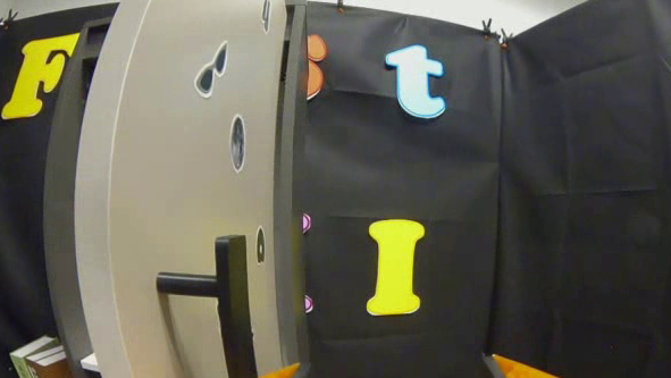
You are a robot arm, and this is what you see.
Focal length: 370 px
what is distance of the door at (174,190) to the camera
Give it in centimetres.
17.9 centimetres
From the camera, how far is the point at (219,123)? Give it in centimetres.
24.6 centimetres
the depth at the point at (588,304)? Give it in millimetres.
701 millimetres
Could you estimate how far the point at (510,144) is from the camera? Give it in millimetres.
1071 millimetres
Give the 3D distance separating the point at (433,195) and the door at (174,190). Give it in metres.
0.918 metres
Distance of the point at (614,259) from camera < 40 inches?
yes
